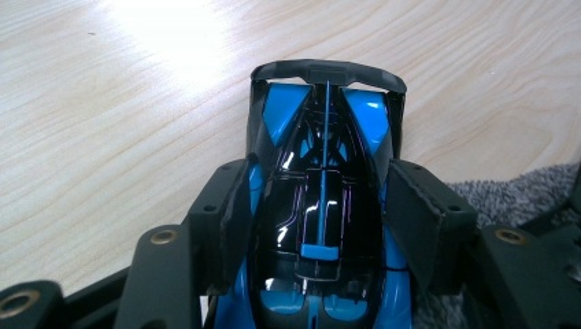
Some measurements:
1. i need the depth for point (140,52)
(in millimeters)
~186 mm
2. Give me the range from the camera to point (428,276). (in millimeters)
~70 mm
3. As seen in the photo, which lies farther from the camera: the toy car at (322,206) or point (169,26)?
Point (169,26)
